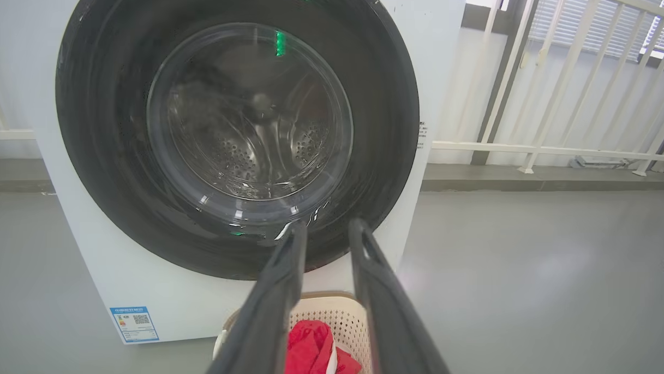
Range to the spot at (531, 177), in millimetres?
It's about 1546 millimetres away.

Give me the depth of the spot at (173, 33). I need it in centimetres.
29.6 centimetres from the camera.

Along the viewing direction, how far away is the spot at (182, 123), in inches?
Depth: 15.6 inches.

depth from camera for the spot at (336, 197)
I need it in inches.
17.4 inches, roughly.

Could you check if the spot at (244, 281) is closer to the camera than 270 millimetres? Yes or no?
no

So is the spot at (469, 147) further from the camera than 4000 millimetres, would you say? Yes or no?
no

